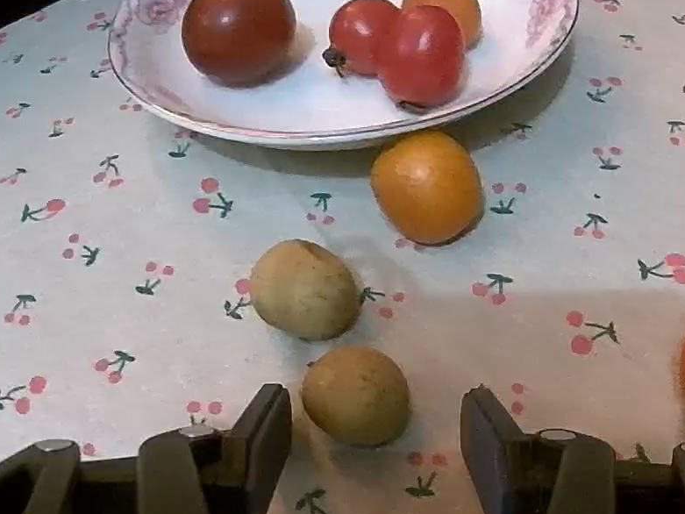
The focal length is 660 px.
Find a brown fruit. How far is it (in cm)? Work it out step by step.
Location: (356, 394)
Endpoints: (300, 396), (410, 396)
Size in the image = 410 - 300 = 110 px
Real size ~ 2.7 cm
Distance from the camera = focal length * real size / size in the image = 660 * 2.7 / 110 = 16.2 cm
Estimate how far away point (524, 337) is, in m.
0.183
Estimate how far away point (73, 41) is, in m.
0.294
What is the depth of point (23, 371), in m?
0.182
